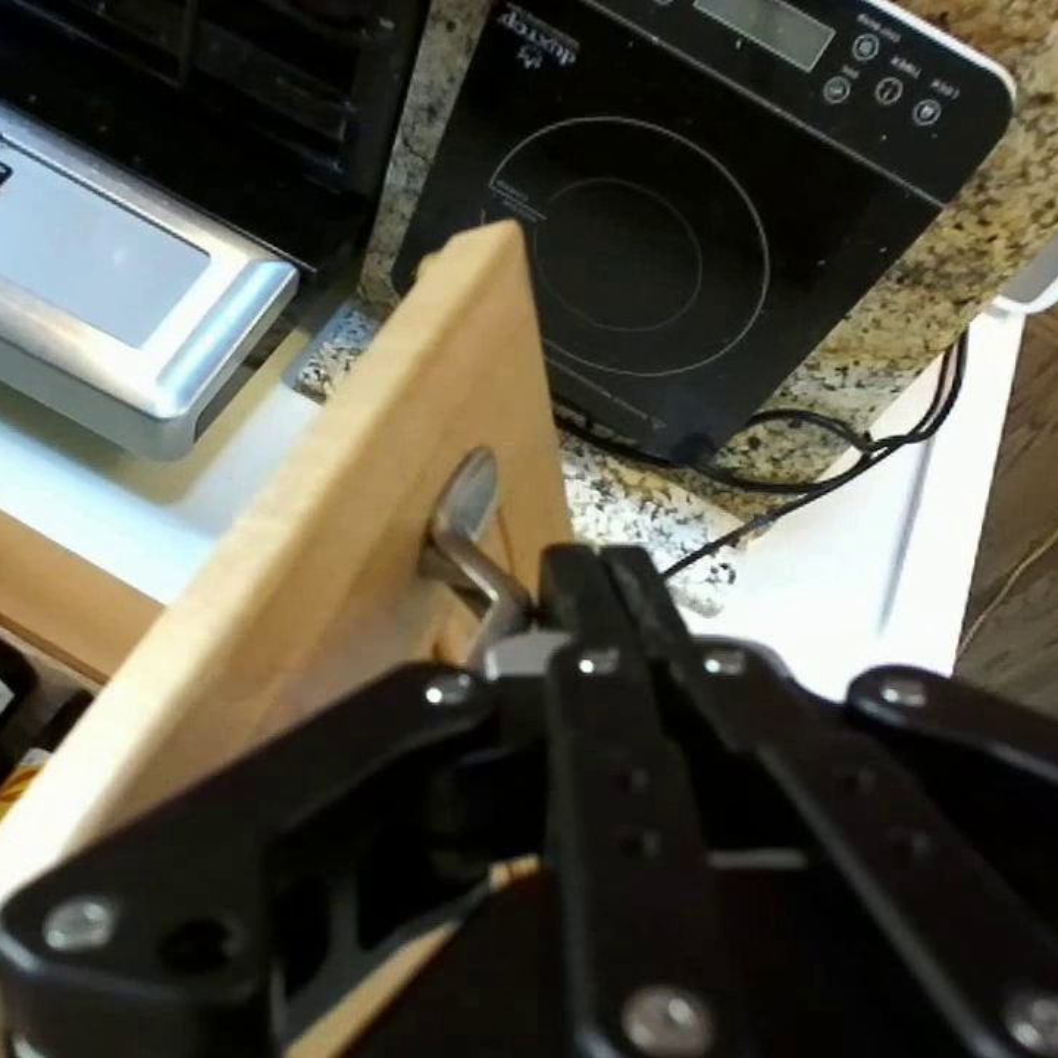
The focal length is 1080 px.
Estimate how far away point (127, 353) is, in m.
0.74
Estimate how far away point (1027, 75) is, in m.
0.61
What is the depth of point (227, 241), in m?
0.81
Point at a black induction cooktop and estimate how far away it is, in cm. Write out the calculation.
Location: (720, 144)
Edges: (473, 58), (870, 286)
Apparent span = √((870 − 473)² + (286 − 58)²) = 458 px
True span ≈ 28.8 cm
Distance = focal length × true span / apparent span = 1080 × 28.8 / 458 = 67.9 cm
